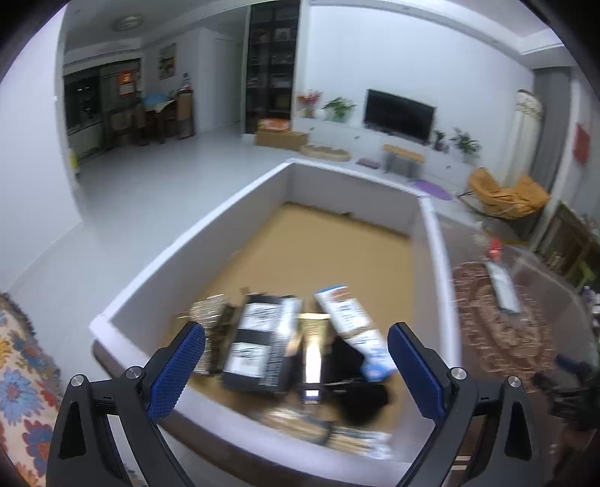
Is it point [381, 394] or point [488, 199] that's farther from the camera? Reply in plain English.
Of the two, point [381, 394] and point [488, 199], the farther is point [488, 199].
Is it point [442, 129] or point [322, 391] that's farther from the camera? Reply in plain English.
Of the two, point [442, 129] and point [322, 391], the farther is point [442, 129].
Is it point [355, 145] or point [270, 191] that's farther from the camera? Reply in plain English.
Of the two, point [355, 145] and point [270, 191], the farther is point [355, 145].
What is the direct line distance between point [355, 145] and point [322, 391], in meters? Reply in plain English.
Measured in 3D, the distance from point [355, 145] to point [322, 391] is 3.10 m.
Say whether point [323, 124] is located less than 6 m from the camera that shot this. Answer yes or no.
Yes
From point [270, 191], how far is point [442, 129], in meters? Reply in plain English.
The straight-line distance between point [270, 191] and point [442, 129] is 2.99 m.
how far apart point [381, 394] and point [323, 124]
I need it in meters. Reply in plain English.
The vector from point [381, 394] to point [323, 124] has a length of 3.23 m.
